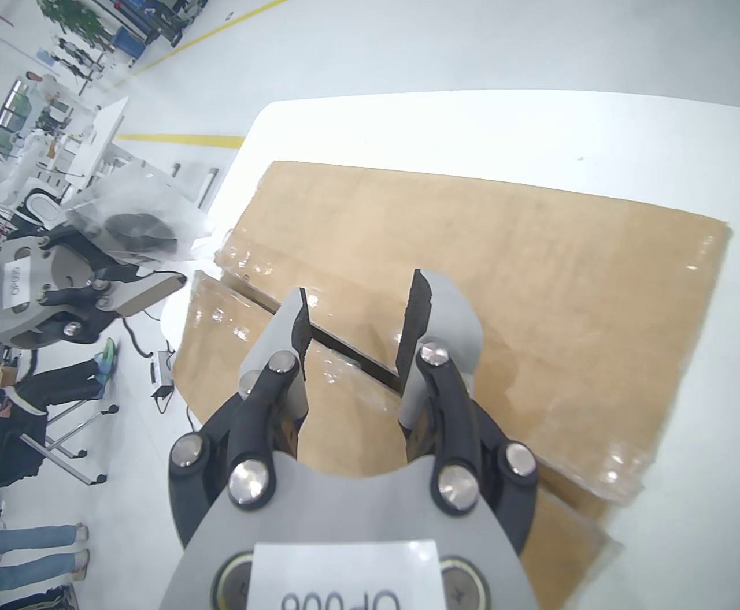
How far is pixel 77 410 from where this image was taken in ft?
6.63

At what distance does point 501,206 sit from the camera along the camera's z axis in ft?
0.47

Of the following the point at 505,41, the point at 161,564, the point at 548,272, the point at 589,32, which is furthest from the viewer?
the point at 161,564

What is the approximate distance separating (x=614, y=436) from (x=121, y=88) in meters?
6.06

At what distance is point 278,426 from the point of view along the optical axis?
0.07m

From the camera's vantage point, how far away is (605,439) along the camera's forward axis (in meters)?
0.10

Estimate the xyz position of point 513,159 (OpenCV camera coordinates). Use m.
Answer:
(0.172, -0.153, 0.303)

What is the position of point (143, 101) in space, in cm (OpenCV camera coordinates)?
(-264.9, -234.6, 315.8)

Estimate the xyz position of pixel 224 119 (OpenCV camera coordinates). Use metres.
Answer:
(-1.025, -1.307, 2.006)

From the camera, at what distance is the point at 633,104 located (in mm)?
250

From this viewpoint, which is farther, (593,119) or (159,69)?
(159,69)

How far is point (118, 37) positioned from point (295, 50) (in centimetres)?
395.3

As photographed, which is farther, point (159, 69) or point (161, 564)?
point (159, 69)

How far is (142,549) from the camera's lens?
1362 millimetres

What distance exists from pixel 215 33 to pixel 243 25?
0.53 metres

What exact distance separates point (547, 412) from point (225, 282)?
0.868ft

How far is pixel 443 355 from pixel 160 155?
3274 millimetres

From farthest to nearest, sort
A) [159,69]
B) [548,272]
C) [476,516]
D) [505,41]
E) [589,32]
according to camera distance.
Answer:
[159,69]
[505,41]
[589,32]
[548,272]
[476,516]

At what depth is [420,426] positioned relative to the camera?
77mm

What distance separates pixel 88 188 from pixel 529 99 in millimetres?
446

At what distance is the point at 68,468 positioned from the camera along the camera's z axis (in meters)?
1.64

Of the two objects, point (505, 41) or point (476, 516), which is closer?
point (476, 516)

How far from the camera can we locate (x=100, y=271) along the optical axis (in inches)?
7.24
